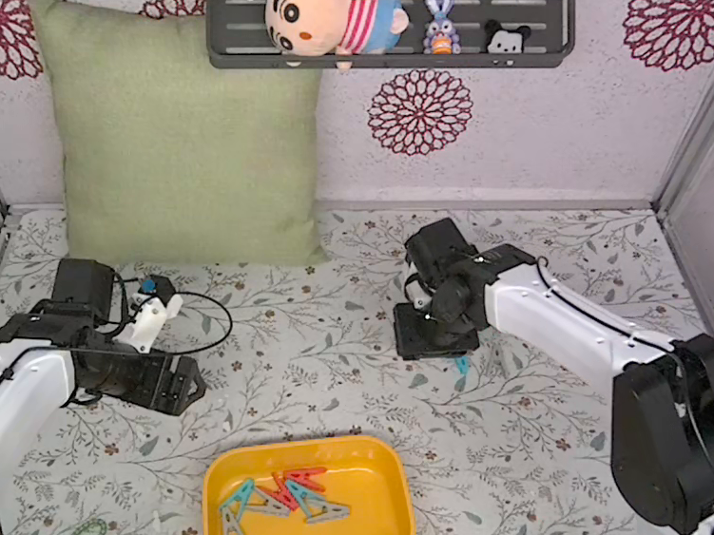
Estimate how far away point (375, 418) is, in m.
0.984
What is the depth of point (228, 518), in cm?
87.8
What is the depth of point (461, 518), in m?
0.894
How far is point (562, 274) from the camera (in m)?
1.156
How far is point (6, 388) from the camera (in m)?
0.553
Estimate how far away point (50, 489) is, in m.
0.918
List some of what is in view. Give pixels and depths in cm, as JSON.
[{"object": "teal clothespin", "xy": [299, 493], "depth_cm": 90.1}, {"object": "green cushion pillow", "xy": [188, 135], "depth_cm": 99.7}, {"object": "grey clothespin", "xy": [229, 523], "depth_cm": 87.4}, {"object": "yellow plastic storage box", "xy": [322, 506], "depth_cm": 89.2}]
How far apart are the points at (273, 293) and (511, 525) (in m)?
0.484
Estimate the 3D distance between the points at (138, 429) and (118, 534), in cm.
14.6
